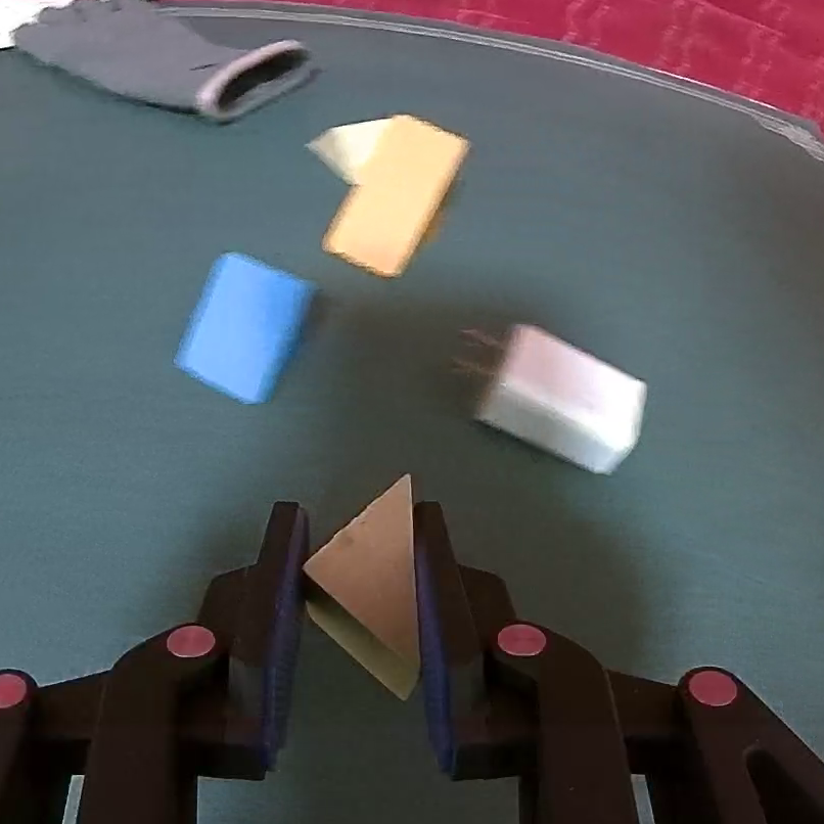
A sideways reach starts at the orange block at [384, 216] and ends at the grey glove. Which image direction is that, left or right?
Left
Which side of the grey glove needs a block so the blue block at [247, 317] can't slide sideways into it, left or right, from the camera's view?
Right
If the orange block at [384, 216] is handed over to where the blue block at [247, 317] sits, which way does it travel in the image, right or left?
Left
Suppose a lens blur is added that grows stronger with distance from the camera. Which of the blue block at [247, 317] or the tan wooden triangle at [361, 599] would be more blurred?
The blue block
